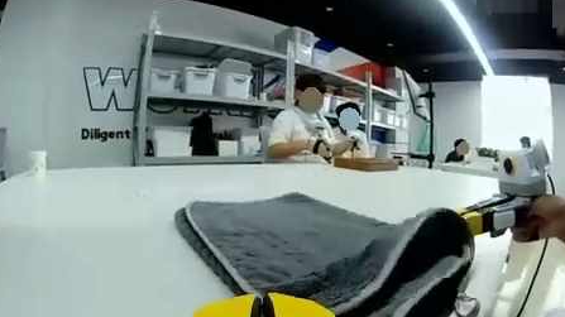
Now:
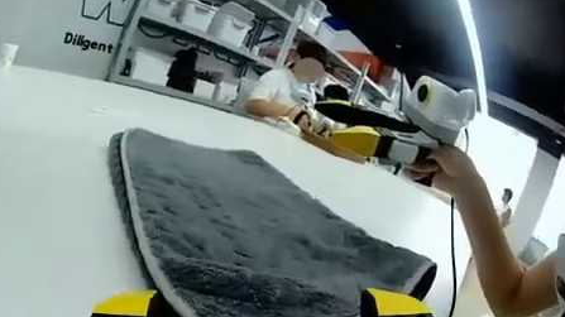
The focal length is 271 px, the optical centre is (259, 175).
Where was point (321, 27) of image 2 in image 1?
[315, 54]
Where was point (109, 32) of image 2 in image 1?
[122, 118]
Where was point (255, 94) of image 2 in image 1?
[272, 139]
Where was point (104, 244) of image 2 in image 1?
[207, 293]
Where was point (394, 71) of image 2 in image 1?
[396, 70]
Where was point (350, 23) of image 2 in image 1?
[340, 40]
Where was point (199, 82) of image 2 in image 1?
[221, 143]
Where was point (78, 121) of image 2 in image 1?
[136, 207]
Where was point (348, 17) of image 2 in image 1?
[336, 36]
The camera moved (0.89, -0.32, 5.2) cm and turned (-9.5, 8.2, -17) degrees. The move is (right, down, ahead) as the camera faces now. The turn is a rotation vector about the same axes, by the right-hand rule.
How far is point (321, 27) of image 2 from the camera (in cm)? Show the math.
Same point in image 1: (315, 54)
Lens distortion: too large to triangulate
Depth: about 291.4 cm
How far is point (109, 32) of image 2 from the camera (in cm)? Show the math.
Same point in image 1: (122, 118)
Lens distortion: too large to triangulate
Depth: about 204.7 cm
